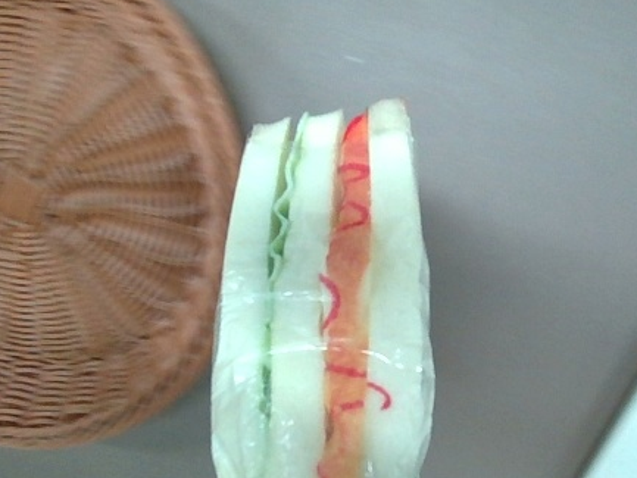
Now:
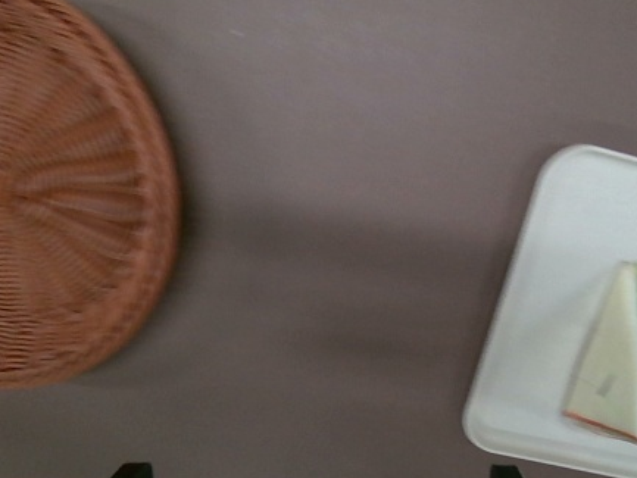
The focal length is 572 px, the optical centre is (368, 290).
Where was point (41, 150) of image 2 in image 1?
[87, 164]
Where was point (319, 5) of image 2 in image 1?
[463, 41]
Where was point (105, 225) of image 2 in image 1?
[148, 265]
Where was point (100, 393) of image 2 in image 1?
[107, 454]
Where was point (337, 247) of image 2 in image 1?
hidden
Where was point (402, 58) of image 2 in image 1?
[552, 122]
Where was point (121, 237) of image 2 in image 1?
[165, 283]
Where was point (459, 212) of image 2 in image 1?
[583, 318]
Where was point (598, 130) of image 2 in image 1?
out of view
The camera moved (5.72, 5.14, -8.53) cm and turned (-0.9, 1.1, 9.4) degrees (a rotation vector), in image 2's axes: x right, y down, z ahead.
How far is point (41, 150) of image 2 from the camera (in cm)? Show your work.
Same point in image 1: (87, 164)
Lens distortion: small
Without the rotation = (87, 164) rotated by (0.9, -1.1, -9.4) degrees = (55, 202)
Shift in y = 202 − 150 = 52 px
Pixels from centre = 202 − 290 = -88 px
Depth = (focal length × move down − pixels from centre × move ahead) ÷ shift = (572 × 5.14 − (-88) × (-8.53)) ÷ 52 = (2940.08 − 750.64) ÷ 52 = 2189.44 ÷ 52 = 42.1 cm
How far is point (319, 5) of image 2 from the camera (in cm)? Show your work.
Same point in image 1: (463, 41)
Lens distortion: small
Without the rotation = (463, 41) rotated by (0.9, -1.1, -9.4) degrees = (410, 19)
Shift in x = 410 − 319 = 91 px
Pixels from centre = 410 − 368 = 42 px
Depth = (focal length × move right − pixels from centre × move ahead) ÷ shift = (572 × 5.72 − 42 × (-8.53)) ÷ 91 = (3271.84 − (-358.26)) ÷ 91 = 3630.1 ÷ 91 = 39.9 cm
